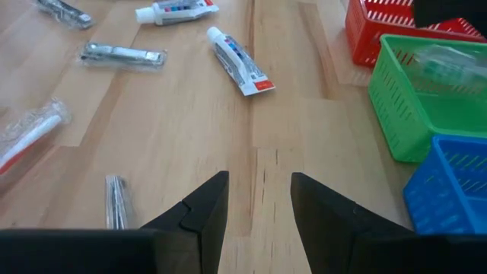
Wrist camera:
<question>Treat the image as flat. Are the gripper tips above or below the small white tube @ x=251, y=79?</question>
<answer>below</answer>
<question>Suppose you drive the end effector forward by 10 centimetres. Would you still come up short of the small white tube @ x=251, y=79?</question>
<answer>yep</answer>
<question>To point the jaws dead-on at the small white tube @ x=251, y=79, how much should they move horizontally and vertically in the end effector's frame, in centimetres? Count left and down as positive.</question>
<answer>0.1, -2.6</answer>
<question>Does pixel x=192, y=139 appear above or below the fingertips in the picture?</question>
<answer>above</answer>
